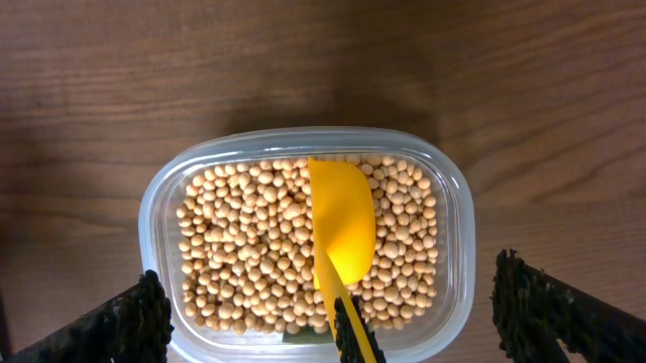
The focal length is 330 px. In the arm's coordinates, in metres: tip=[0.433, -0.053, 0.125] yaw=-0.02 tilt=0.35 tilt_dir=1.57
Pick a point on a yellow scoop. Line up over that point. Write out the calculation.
Yellow scoop: pixel (341, 196)
Where the gripper would land: (321, 252)
Error right in the picture ~ 0.009 m
Error up in the picture ~ 0.023 m
Picture right, in the arm's axes = (cos(yaw), sin(yaw)) = (cos(-0.02), sin(-0.02)) = (1.000, -0.020)
Picture up, in the arm's axes = (-sin(yaw), cos(yaw)) = (0.020, 1.000)
Move = error right * picture right + error up * picture up = 0.009 * (1.000, -0.020) + 0.023 * (0.020, 1.000) = (0.009, 0.023) m
Goal = tip + move = (0.433, -0.053) + (0.009, 0.023) = (0.442, -0.030) m
Distance to move = sqrt(0.009**2 + 0.023**2) = 0.025 m
Lined up already (within 0.02 m)? 0.025 >= 0.02, so no
